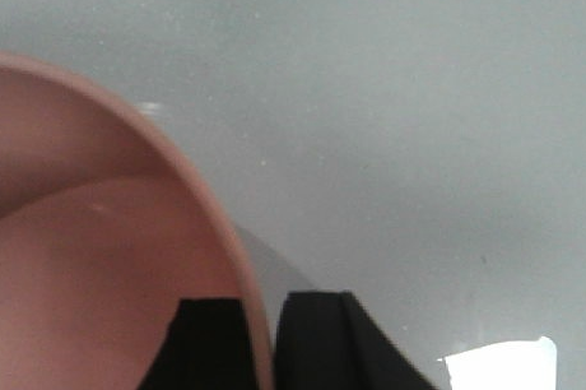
Robot self-check: advance 3 in in gripper direction; still short of the pink bowl located at (33, 231)? Nope.
Find the left/right offset of the pink bowl located at (33, 231) relative to the tips of the gripper. 2.3 in left.
